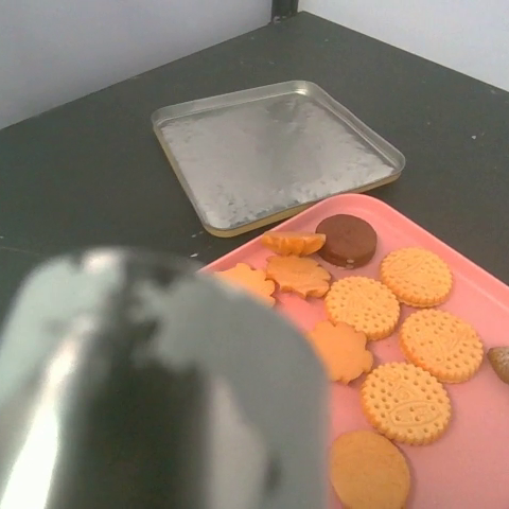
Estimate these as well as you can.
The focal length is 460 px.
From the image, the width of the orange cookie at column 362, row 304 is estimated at 4.6 cm.
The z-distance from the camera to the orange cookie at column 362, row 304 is 29.8 cm.
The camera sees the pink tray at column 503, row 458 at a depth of 23.9 cm.
